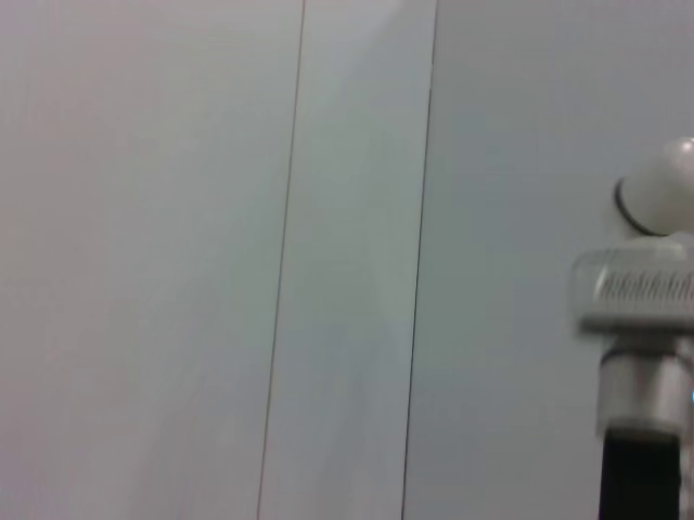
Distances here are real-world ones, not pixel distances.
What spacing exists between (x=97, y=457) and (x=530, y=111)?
2.635ft

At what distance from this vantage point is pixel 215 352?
63.3 cm

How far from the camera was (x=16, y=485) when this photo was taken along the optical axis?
1.495 ft

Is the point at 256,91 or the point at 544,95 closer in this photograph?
the point at 256,91

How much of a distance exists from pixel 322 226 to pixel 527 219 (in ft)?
1.193

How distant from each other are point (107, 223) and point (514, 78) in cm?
74.3

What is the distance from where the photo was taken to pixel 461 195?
1047mm

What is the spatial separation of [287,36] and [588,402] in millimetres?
630

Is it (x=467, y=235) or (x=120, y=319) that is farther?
(x=467, y=235)

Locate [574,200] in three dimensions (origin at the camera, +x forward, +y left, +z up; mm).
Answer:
(979, -345, 92)

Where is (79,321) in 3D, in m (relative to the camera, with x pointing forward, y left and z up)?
(0.500, 0.195, -0.044)

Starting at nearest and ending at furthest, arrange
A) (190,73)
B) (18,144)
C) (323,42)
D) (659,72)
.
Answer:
(18,144), (190,73), (323,42), (659,72)

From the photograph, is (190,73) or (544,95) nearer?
(190,73)

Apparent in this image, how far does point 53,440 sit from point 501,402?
0.665 meters

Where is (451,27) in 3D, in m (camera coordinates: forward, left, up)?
(1.103, -0.185, 0.391)

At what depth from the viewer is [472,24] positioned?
1090 millimetres

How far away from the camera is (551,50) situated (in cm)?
103.1

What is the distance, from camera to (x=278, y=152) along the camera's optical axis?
72.0 centimetres

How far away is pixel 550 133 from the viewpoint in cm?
101.0

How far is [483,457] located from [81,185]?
0.706 m

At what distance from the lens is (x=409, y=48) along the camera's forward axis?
3.390ft

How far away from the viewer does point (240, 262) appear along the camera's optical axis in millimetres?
665

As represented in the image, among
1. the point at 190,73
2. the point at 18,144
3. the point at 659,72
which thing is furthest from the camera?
the point at 659,72
